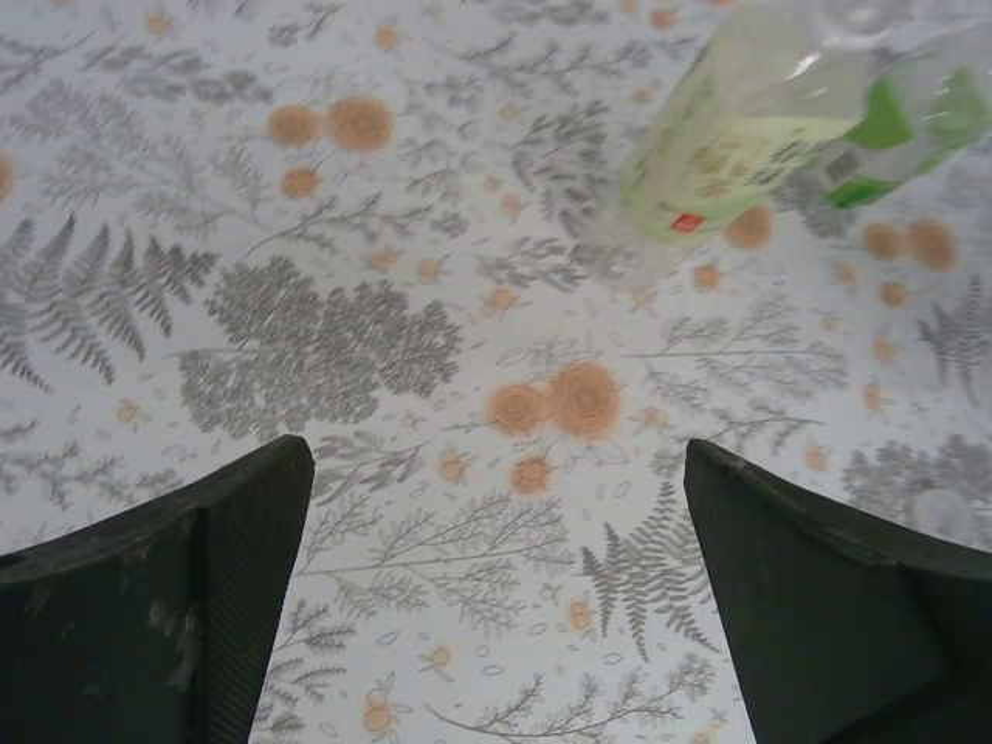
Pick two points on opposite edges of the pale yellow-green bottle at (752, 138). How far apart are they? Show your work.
Real span ~ 6.0 cm
Edge pixels: (677, 85), (795, 168)
Apparent span = sqrt((795 - 677)**2 + (168 - 85)**2) = 144 px
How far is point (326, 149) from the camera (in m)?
0.372
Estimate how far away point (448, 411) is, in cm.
34.9
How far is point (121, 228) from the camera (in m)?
0.342
